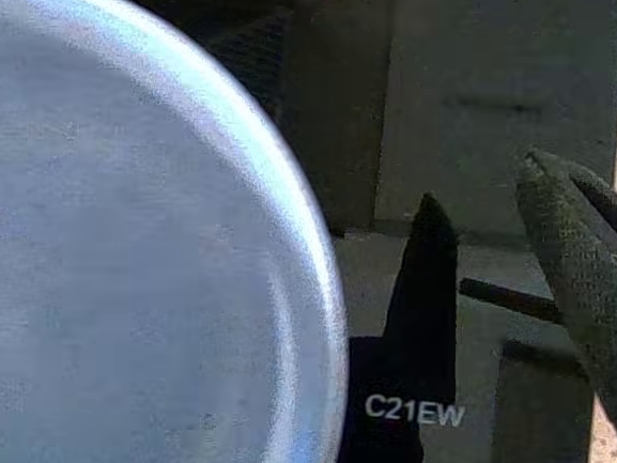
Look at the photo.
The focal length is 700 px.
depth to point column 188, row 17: 155 millimeters
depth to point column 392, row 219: 155 millimeters
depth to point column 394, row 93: 158 millimeters
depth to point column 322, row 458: 104 millimeters
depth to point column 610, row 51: 165 millimeters
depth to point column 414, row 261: 154 millimeters
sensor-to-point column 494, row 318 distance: 153 millimeters
